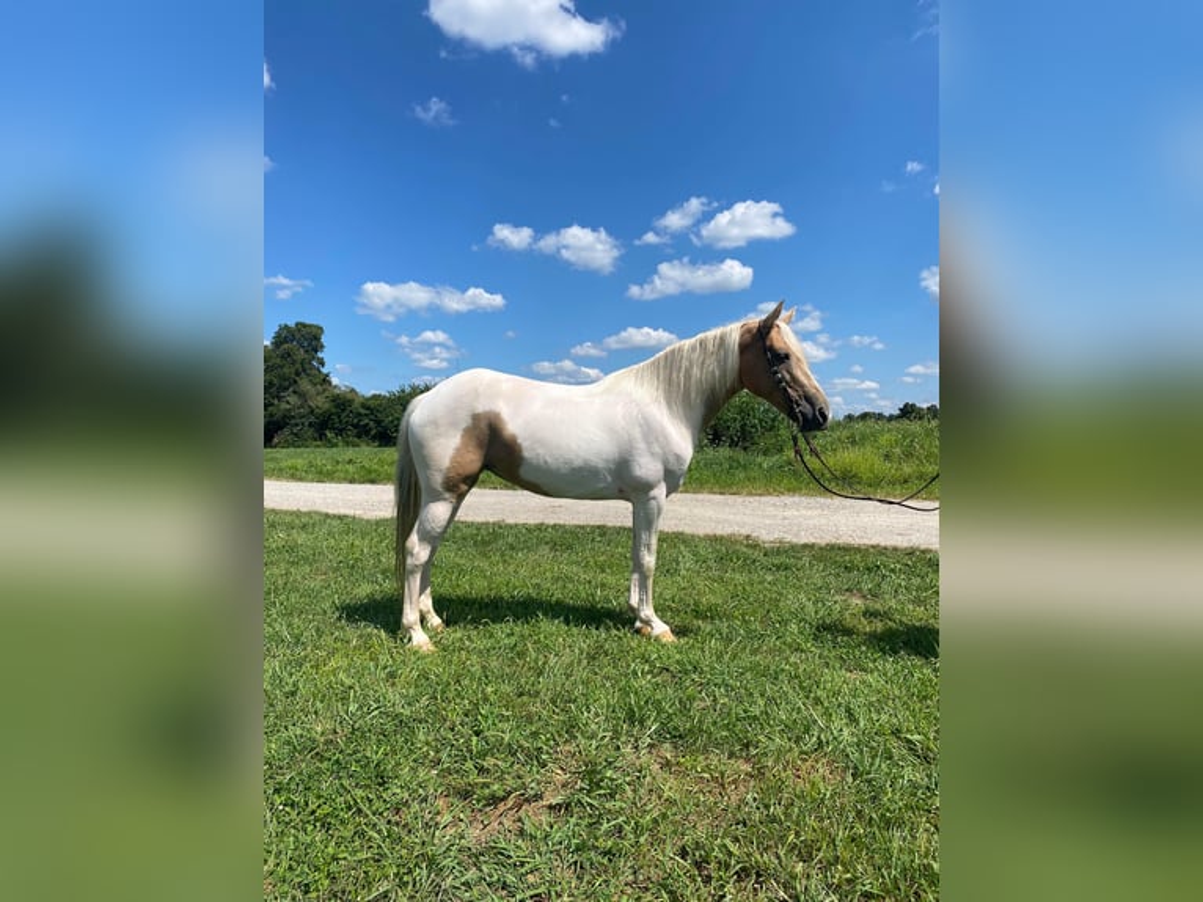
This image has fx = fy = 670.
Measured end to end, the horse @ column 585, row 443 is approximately 2.44 m.
